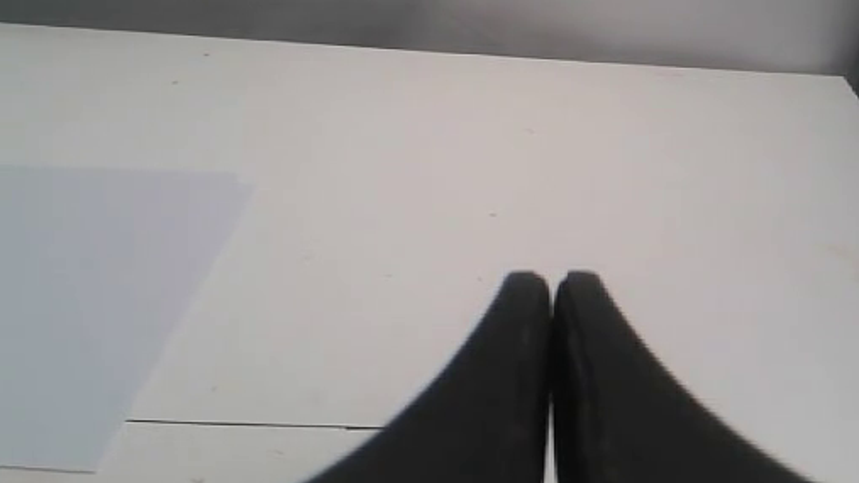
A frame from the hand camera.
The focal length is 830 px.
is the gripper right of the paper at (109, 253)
yep
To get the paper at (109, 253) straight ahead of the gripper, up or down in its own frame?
Down.
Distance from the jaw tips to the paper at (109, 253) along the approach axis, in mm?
309 mm forward.
